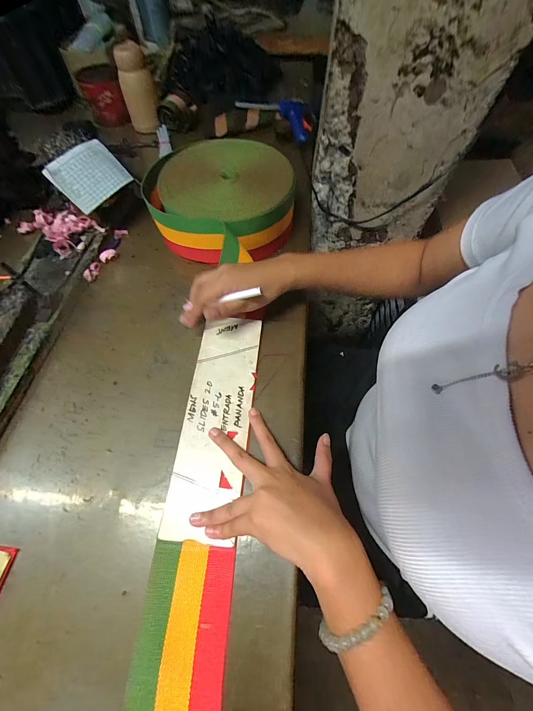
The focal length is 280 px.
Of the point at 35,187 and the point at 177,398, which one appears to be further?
the point at 35,187

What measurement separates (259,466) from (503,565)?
0.621ft

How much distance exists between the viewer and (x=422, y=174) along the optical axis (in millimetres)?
429

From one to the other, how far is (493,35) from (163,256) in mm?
477

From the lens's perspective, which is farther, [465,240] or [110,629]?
[465,240]

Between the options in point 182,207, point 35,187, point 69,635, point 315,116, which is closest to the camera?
point 69,635

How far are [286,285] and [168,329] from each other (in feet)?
0.58

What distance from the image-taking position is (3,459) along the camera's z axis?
309 millimetres

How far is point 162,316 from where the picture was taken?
411 mm

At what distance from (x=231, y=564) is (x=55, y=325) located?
37.5 centimetres

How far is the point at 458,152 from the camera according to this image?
0.40m

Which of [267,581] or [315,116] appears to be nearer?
[267,581]

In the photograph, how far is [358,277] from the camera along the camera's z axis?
1.216ft

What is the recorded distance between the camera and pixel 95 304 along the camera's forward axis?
16.45 inches

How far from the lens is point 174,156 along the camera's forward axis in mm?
456

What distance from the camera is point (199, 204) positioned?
410 mm

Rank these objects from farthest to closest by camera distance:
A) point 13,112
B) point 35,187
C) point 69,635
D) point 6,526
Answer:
1. point 13,112
2. point 35,187
3. point 6,526
4. point 69,635

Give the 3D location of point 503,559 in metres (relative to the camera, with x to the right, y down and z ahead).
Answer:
(0.116, 0.100, 0.138)

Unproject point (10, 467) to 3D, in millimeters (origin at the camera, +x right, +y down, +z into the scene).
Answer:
(-278, 121, 306)

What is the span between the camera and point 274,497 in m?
0.24

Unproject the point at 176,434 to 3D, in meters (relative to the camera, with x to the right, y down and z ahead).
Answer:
(-0.104, 0.091, 0.325)

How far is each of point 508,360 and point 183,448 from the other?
29.7 centimetres

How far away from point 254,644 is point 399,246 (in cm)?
45.1
